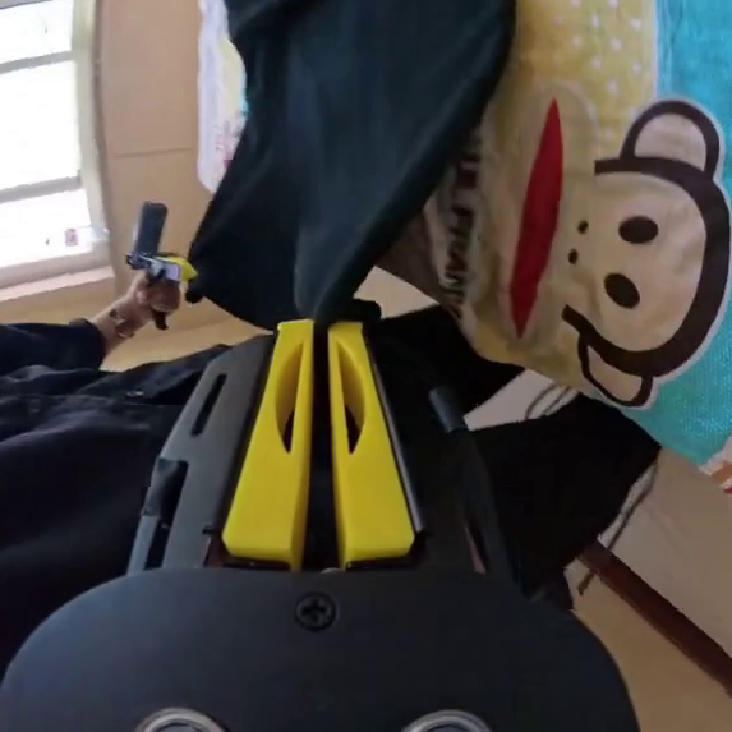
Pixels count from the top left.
**Question:** Depth estimate for pixel (165,125), please.
**Answer:** 106.5 cm

**Question:** Depth of pixel (105,68) from the viewer?
**Answer:** 78.5 cm

**Question:** Depth estimate for pixel (101,243), please.
**Answer:** 121.7 cm

**Question:** is pixel (518,238) further away than 40 cm from cam
Yes or no?
**Answer:** no

**Question:** How far do you reckon pixel (259,491) is from pixel (82,116)?
**Answer:** 164.6 cm

**Question:** Can you tell me which is farther away, pixel (82,116) or pixel (259,491)?
**Answer:** pixel (82,116)

**Question:** Give me the depth of pixel (4,198).
**Answer:** 85.1 cm

